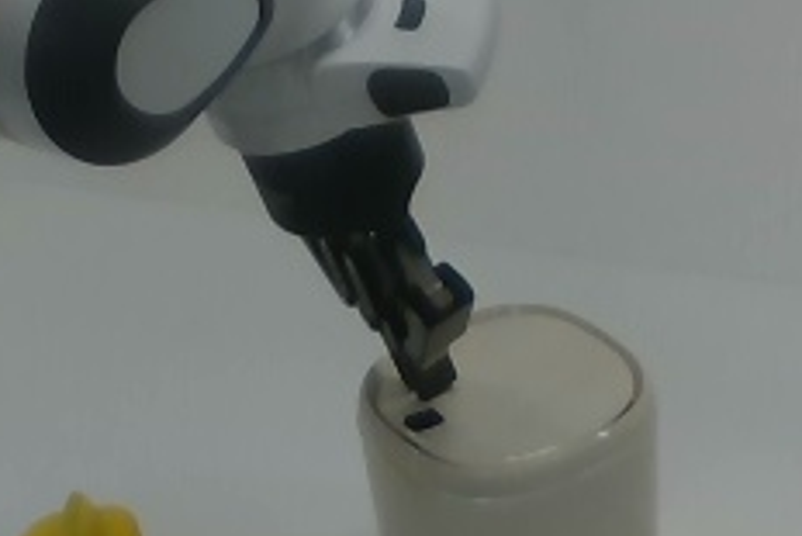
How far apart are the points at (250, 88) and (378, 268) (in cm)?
11.9
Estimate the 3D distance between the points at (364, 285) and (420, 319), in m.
0.040
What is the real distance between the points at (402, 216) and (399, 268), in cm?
2.3
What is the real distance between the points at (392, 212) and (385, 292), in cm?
5.1
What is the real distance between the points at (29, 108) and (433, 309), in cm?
22.7
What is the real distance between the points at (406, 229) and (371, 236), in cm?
1.6
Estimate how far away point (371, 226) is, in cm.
90.4
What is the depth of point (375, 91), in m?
0.848
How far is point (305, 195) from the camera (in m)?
0.892
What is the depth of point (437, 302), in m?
0.910
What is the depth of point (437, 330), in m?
0.925
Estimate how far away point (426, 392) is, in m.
1.001
